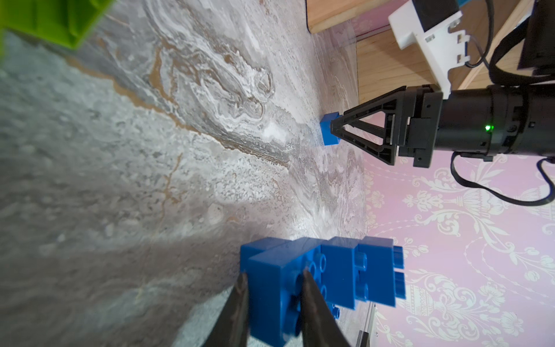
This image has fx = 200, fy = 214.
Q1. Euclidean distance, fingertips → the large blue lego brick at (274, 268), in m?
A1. 0.015

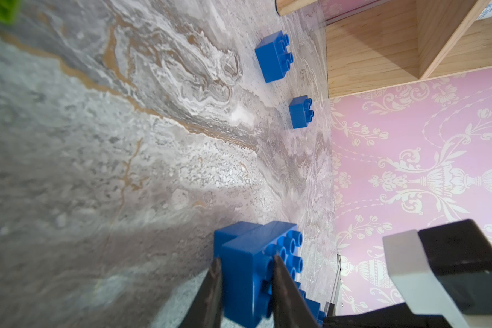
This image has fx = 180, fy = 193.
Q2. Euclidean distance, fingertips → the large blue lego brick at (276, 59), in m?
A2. 0.159

